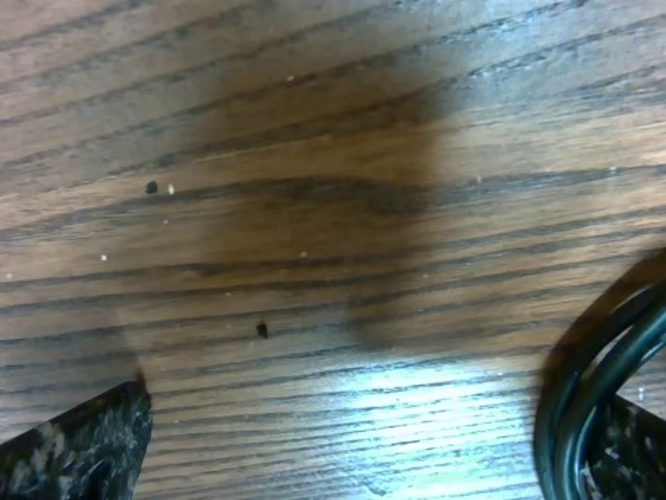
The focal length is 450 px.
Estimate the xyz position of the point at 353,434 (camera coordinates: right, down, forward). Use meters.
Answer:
(0.005, 0.041, 0.099)

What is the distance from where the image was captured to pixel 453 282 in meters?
0.085

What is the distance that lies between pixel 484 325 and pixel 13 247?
0.298ft

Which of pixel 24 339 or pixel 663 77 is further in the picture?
pixel 24 339

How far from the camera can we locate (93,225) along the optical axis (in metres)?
0.086

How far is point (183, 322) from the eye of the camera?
9.2 cm

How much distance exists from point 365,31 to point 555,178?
1.62 inches

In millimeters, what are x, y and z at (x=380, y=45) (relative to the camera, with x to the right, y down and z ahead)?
(8, -33, 72)

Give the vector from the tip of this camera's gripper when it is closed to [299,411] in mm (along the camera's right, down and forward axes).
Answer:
(-14, 1, 3)

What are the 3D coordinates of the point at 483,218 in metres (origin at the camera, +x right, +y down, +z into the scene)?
(0.027, -0.006, 0.080)

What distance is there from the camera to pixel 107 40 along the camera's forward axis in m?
0.075

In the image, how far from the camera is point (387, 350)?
0.091 metres

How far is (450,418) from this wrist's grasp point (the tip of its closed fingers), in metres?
0.019

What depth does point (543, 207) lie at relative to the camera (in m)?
0.079

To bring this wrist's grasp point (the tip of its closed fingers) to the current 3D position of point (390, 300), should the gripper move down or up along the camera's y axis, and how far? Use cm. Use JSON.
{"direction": "up", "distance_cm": 2.4}

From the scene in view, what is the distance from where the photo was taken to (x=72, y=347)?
0.313 ft

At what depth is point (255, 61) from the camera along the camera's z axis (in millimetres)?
74

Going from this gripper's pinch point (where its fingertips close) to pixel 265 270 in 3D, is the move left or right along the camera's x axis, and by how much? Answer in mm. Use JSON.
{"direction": "left", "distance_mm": 20}

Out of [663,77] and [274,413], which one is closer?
[663,77]

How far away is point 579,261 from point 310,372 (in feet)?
0.189

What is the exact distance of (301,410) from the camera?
0.097 metres

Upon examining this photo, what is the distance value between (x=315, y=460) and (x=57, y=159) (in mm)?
80

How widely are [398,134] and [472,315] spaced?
38 mm

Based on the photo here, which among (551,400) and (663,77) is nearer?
(663,77)
